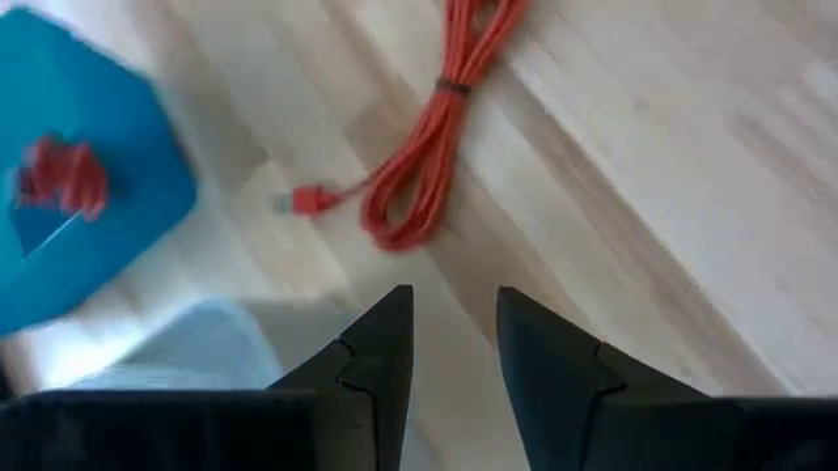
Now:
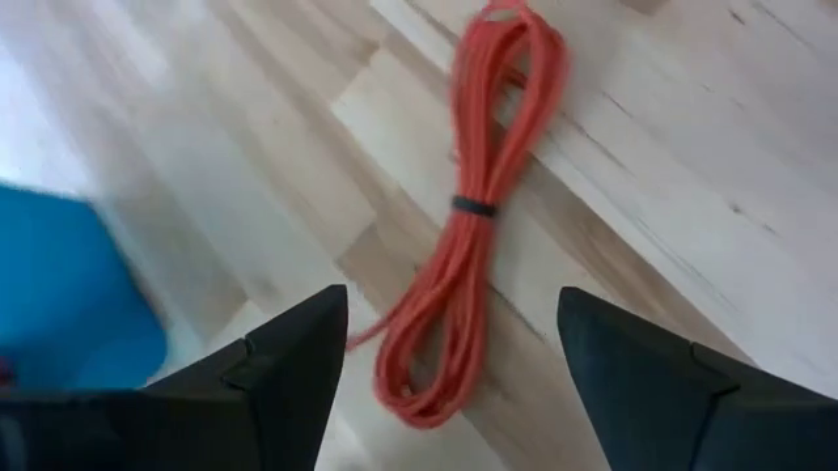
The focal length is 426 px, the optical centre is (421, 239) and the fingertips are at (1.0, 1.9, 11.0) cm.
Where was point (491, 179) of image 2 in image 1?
[465, 66]
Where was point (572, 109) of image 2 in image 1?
[533, 25]
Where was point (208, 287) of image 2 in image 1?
[236, 147]
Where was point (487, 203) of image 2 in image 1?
[460, 83]
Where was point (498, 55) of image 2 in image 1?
out of view
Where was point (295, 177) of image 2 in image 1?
[319, 62]
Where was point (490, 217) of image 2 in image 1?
[462, 95]
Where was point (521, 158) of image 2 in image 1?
[490, 52]
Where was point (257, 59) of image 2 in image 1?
out of view
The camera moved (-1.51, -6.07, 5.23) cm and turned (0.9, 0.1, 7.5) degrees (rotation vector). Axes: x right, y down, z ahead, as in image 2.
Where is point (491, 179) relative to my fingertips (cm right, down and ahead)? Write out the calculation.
Same point in image 1: (465, 66)
Lens distortion: small
With the camera's turn undone = (465, 66) rotated by (-0.9, -0.1, -7.5) degrees = (442, 70)
Parallax in y = 70 - 179 = -109 px
Pixels from centre = 70 - 239 = -169 px
Depth = (focal length * move down - pixels from centre * move ahead) / parallax = (426 * (-6.07) - (-169) * 5.23) / (-109) = (-2585.82 - (-883.87)) / (-109) = -1701.95 / (-109) = 15.6 cm
Right of the camera = (x - centre x) * depth / focal length = (491 - 421) * 15.6 / 426 = 2.6 cm
Down from the camera = (y - centre y) * depth / focal length = (179 - 239) * 15.6 / 426 = -2.2 cm
From the fingertips = (right, down, depth) - fingertips = (2.6, -2.2, 15.6) - (1.0, 1.9, 11.0) = (1.6, -4.1, 4.6) cm
Would closing now pinch that exact spot? no
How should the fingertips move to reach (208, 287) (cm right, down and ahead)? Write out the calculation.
Same point in image 1: (236, 147)
Lens distortion: small
With the camera's turn undone = (236, 147) rotated by (-0.9, -0.1, -7.5) degrees = (226, 179)
Parallax in y = 179 - 287 = -108 px
Pixels from centre = 179 - 239 = -60 px
Depth = (focal length * move down - pixels from centre * move ahead) / parallax = (426 * (-6.07) - (-60) * 5.23) / (-108) = (-2585.82 - (-313.8)) / (-108) = -2272.02 / (-108) = 21.0 cm
Right of the camera ≈ -10.6 cm
Down from the camera ≈ 2.4 cm
From the fingertips = (right, down, depth) - fingertips = (-10.6, 2.4, 21.0) - (1.0, 1.9, 11.0) = (-11.6, 0.5, 10.0) cm
Would closing now pinch that exact spot? no
